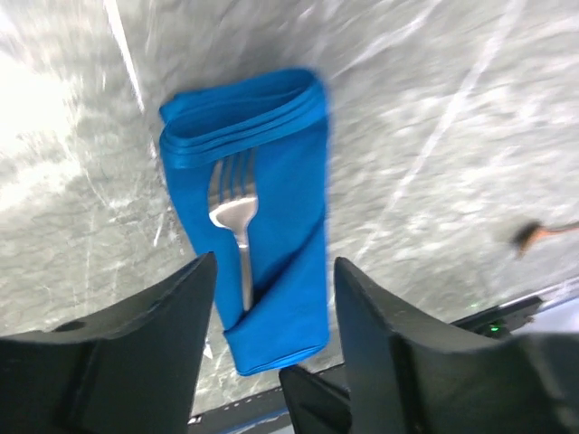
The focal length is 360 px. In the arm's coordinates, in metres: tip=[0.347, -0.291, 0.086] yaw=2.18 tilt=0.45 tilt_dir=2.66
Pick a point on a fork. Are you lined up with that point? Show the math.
Fork: pixel (232, 193)
Where the gripper would land: (238, 192)
Error right in the picture: about -0.004 m
Error up in the picture: about 0.000 m
Picture right, in the arm's axes = (cos(yaw), sin(yaw)) = (cos(2.18), sin(2.18)) = (-0.572, 0.820)
Picture up, in the arm's axes = (-sin(yaw), cos(yaw)) = (-0.820, -0.572)
Move = error right * picture right + error up * picture up = -0.004 * (-0.572, 0.820) + 0.000 * (-0.820, -0.572) = (0.002, -0.003) m
Goal = tip + move = (0.347, -0.291) + (0.002, -0.003) = (0.349, -0.294) m
Length of the move = sqrt(0.002^2 + (-0.003)^2) = 0.004 m
Lined up (within 0.02 m)? 0.004 < 0.02, so yes
